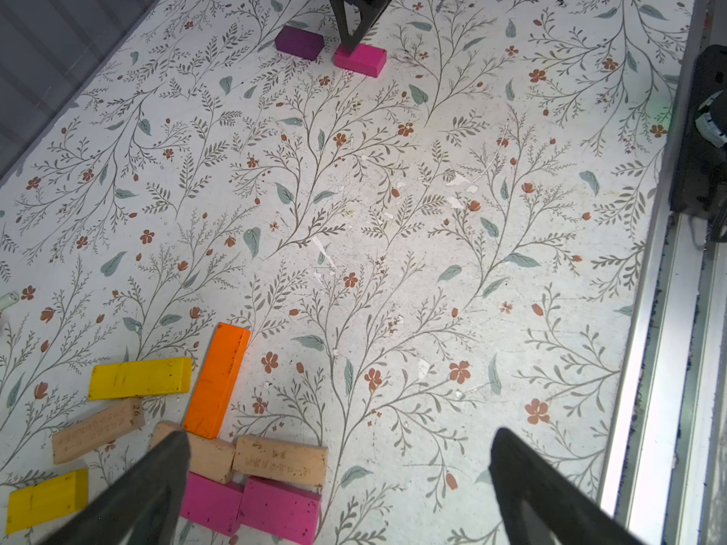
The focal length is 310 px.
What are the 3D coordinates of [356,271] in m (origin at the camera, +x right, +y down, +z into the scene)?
(-0.008, -0.001, 0.300)

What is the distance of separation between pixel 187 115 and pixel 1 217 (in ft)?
0.84

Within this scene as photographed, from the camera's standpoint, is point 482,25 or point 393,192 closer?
point 393,192

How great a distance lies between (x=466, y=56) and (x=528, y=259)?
25.1 centimetres

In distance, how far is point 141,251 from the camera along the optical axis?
316 mm

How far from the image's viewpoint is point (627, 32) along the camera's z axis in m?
0.38

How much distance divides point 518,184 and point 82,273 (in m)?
0.47

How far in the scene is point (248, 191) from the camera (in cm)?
33.4

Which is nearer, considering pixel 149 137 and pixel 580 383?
pixel 580 383

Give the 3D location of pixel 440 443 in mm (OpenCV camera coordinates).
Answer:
(60, 128, 252)

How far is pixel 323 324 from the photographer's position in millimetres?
285

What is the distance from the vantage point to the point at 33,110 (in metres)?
0.39

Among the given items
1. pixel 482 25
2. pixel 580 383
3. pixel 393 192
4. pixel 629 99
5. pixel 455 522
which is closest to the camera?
pixel 455 522

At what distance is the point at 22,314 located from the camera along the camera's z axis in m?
0.30

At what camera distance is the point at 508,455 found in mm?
90

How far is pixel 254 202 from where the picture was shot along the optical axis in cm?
33.0

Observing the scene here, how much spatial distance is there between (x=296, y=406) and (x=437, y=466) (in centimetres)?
12.1

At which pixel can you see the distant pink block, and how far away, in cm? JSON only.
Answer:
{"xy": [360, 59], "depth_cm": 37.0}
